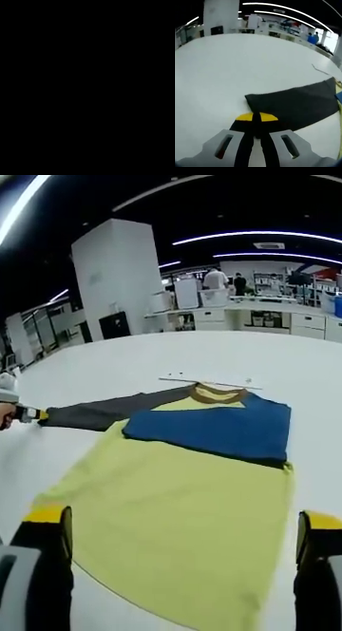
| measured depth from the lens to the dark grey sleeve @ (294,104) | 142 millimetres |
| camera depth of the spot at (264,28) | 1594 millimetres |
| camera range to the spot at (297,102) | 146 millimetres |
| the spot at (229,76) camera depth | 188 millimetres |
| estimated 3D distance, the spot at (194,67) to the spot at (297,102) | 356 millimetres |
